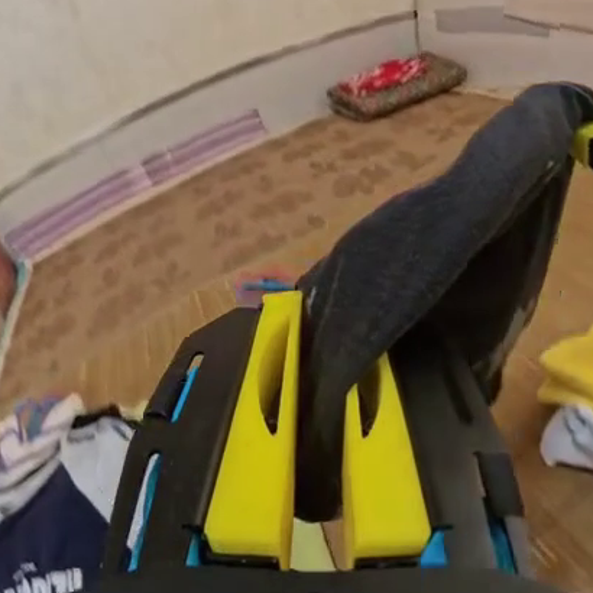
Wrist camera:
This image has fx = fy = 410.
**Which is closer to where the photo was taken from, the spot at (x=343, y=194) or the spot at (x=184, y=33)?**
the spot at (x=343, y=194)

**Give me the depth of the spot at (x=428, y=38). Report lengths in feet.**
6 ft

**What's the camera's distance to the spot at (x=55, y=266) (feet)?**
5 ft

